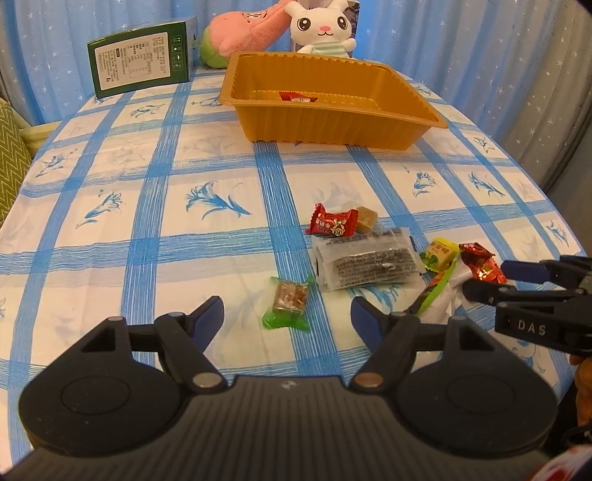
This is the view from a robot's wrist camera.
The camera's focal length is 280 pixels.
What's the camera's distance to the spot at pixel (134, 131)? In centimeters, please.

It's roughly 32.5 cm from the lens.

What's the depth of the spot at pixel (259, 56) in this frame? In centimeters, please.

37.8 cm from the camera.

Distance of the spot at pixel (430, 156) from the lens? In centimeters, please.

About 34.5 cm.

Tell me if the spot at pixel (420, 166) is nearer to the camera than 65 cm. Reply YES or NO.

YES

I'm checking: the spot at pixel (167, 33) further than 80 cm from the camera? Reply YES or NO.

NO

